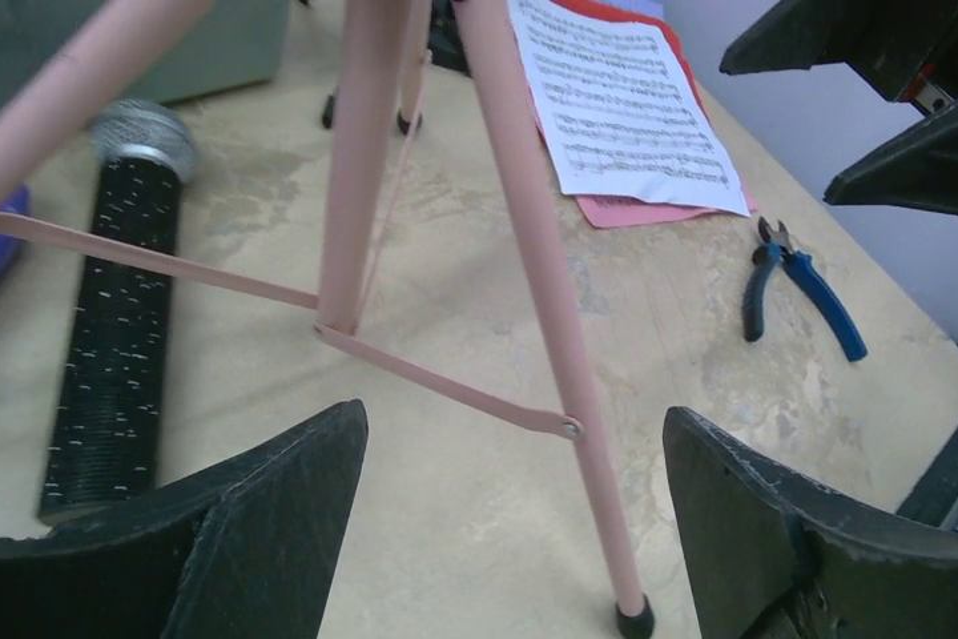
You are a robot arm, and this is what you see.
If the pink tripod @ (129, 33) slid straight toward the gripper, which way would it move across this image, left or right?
right
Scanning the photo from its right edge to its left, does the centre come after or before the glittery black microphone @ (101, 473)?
before
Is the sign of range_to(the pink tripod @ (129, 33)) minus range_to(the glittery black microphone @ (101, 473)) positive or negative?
negative
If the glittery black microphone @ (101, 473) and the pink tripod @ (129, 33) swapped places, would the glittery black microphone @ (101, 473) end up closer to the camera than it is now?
yes
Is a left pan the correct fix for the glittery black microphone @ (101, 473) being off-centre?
yes
